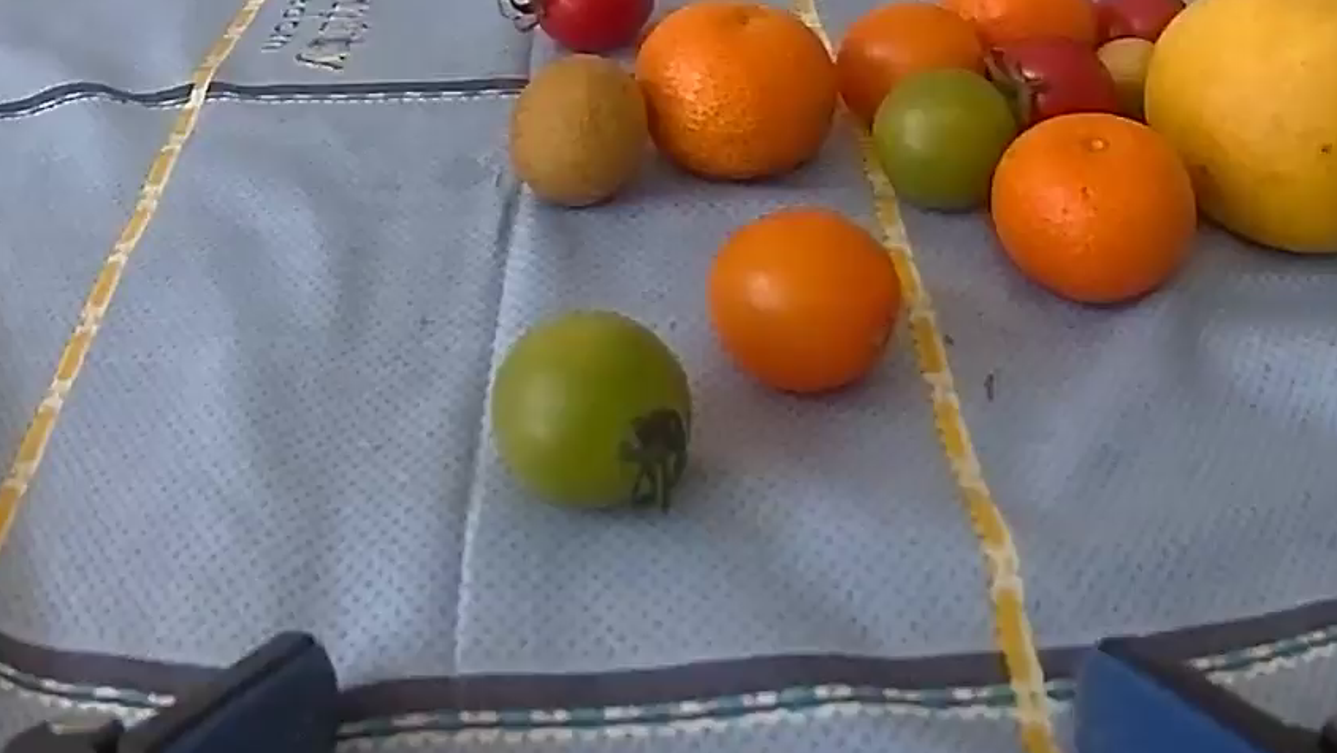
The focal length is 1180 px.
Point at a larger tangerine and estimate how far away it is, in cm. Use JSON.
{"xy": [737, 84], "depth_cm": 22.6}
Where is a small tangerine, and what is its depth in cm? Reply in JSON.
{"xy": [800, 298], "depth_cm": 18.2}
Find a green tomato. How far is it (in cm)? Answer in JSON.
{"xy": [591, 409], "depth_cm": 16.1}
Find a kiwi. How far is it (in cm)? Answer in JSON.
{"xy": [578, 129], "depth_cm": 21.9}
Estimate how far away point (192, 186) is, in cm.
23.7
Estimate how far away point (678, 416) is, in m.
0.17
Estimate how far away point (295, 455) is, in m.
0.18
